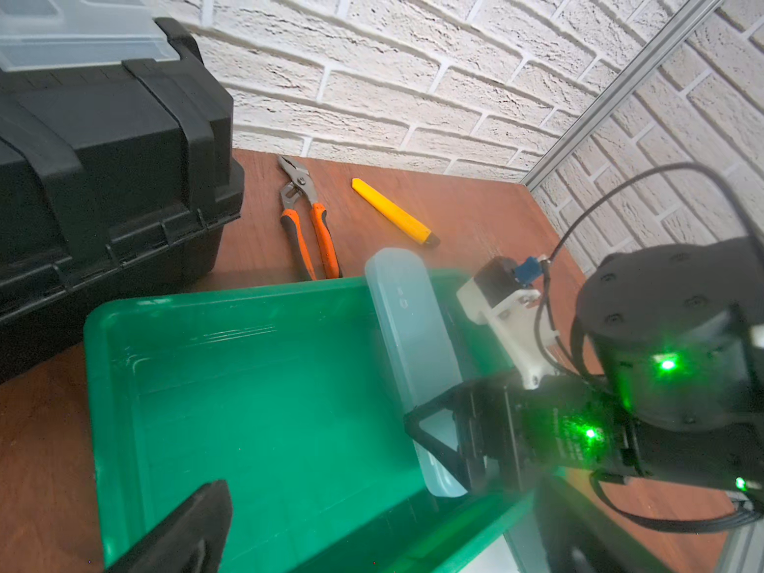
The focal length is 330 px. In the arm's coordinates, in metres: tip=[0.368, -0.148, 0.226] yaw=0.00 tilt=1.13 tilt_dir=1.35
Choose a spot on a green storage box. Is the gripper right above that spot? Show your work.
Green storage box: pixel (243, 387)
Where the gripper would land: (266, 529)
Offset right in the image ~ -0.039 m
Offset up in the image ~ 0.096 m
Image right, in the arm's axes = (cos(yaw), sin(yaw)) = (cos(0.00), sin(0.00)) = (1.000, 0.000)
Image up, in the arm's axes = (-sin(yaw), cos(yaw)) = (0.000, 1.000)
Move = offset right * image right + offset up * image up = -0.039 * (1.000, 0.000) + 0.096 * (0.000, 1.000) = (-0.039, 0.096) m
Target = tip + move = (0.368, -0.148) + (-0.039, 0.096) = (0.329, -0.052) m
Distance to move = sqrt((-0.039)**2 + 0.096**2) = 0.104 m
Lined up (within 0.02 m)? 0.104 >= 0.02, so no
